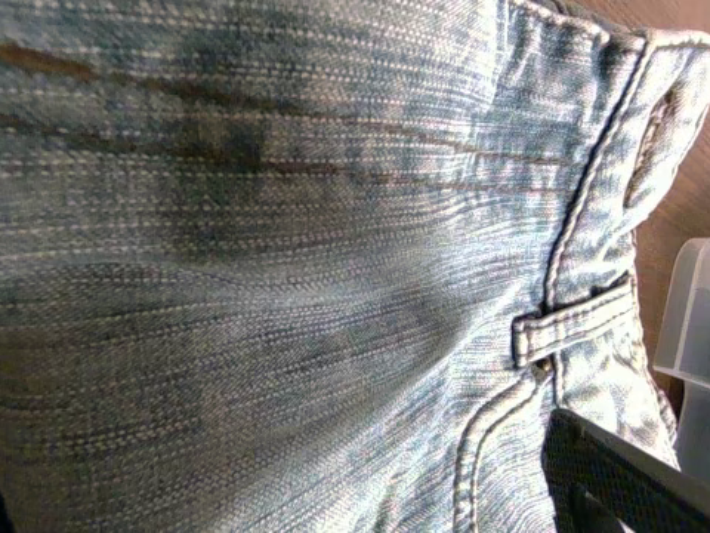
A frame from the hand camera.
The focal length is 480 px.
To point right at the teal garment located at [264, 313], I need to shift 0.4 in to the left and 1.0 in up.
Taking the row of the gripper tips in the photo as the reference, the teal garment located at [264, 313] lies above it.
